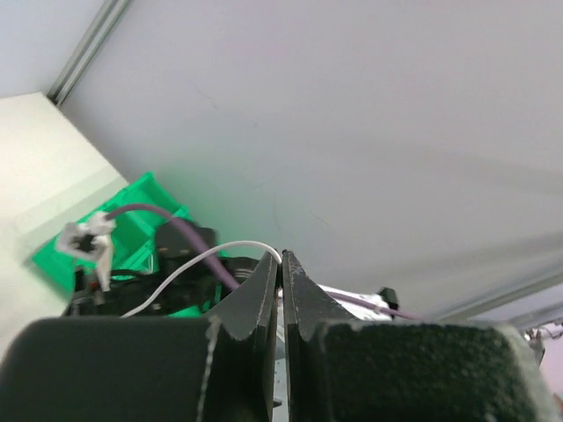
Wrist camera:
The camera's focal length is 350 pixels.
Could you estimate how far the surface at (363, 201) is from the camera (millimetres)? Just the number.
779
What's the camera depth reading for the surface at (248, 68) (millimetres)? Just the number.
711
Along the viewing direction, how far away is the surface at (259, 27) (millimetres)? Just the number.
672
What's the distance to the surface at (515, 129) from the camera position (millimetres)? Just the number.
641
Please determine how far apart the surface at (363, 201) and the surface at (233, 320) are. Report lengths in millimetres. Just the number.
732
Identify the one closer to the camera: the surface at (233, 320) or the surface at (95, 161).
surface at (233, 320)
